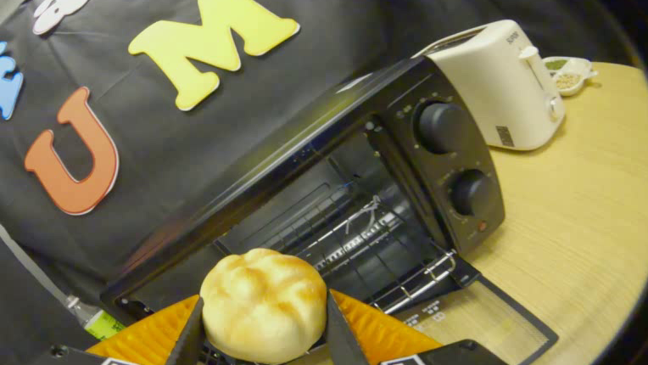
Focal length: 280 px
1. distance camera the bread roll at 263,304
approx. 11.2cm
2. what is distance of the point at 365,248 to the camera
approx. 28.8cm
3. What's the depth of the point at 167,75 in this frame?
approx. 51.8cm
4. Could you estimate how far the point at 367,64 is from the camera?
approx. 56.4cm
